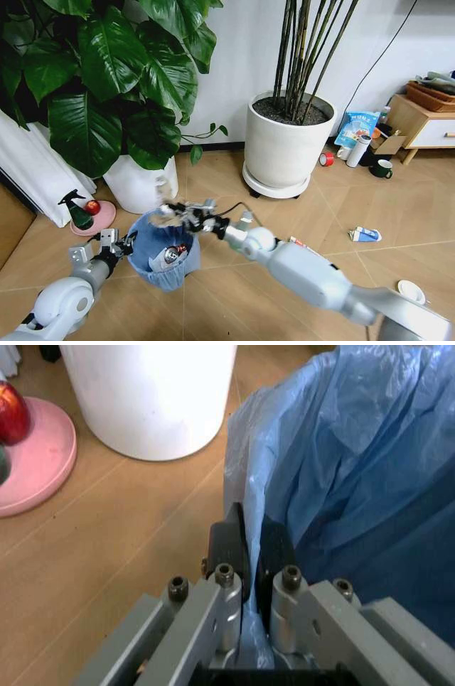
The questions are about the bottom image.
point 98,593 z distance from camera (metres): 0.357
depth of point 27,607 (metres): 0.330
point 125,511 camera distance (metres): 0.425
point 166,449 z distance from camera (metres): 0.465
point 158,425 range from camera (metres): 0.422
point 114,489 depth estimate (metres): 0.438
